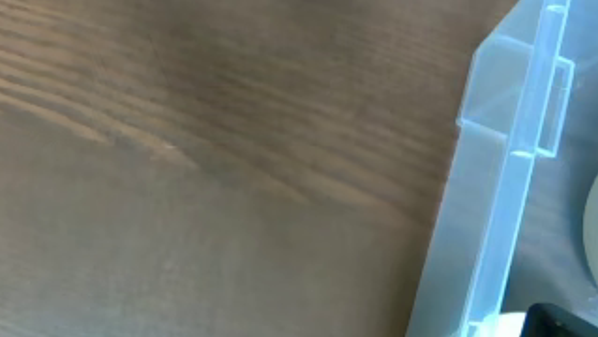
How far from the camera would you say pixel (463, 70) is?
452 millimetres.
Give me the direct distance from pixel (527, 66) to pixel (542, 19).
24 millimetres.
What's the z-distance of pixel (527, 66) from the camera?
304 millimetres.
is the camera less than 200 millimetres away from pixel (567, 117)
No.
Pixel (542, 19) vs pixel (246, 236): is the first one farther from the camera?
No.
